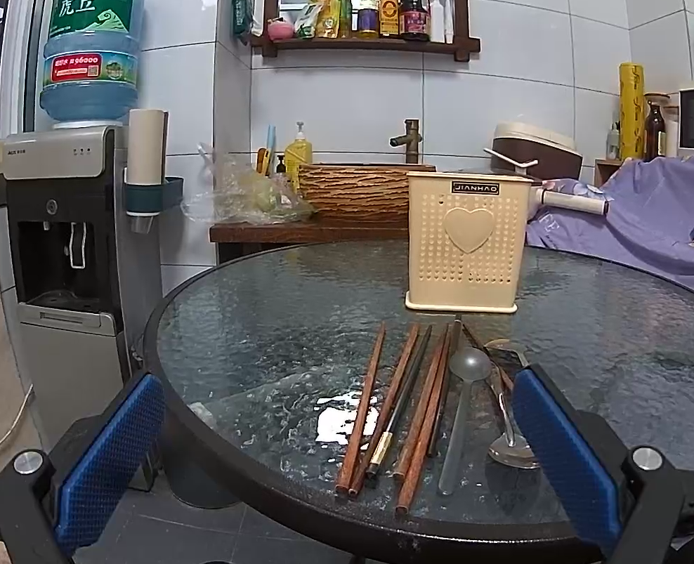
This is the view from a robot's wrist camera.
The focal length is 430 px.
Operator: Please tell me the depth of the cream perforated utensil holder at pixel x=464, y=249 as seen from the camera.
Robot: Around 470 mm.
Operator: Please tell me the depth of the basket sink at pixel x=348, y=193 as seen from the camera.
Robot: Around 1042 mm.
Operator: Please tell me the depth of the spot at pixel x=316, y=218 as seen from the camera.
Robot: Around 1101 mm.
